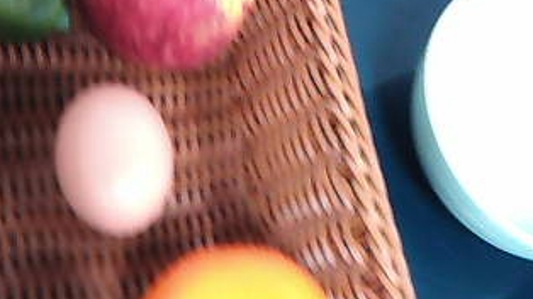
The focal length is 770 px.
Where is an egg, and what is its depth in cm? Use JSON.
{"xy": [116, 150], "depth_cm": 27.9}
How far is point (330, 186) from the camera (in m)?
0.30
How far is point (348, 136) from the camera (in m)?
0.30
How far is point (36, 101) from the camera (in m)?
0.32
